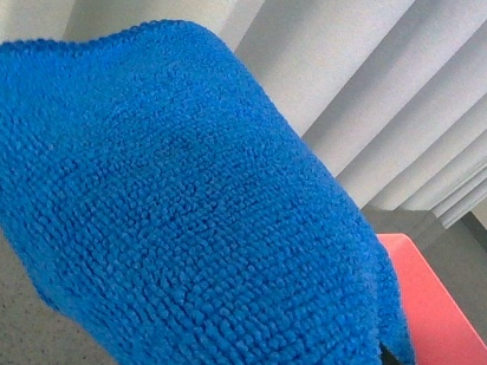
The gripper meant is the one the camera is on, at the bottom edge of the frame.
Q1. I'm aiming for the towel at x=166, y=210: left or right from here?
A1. In the photo, the towel at x=166, y=210 is found to the left of the gripper.

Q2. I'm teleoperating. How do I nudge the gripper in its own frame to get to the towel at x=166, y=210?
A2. In the end effector's own frame, reaching the towel at x=166, y=210 takes a move of 2.9 cm to the left, 3.0 cm up and 0.7 cm forward.

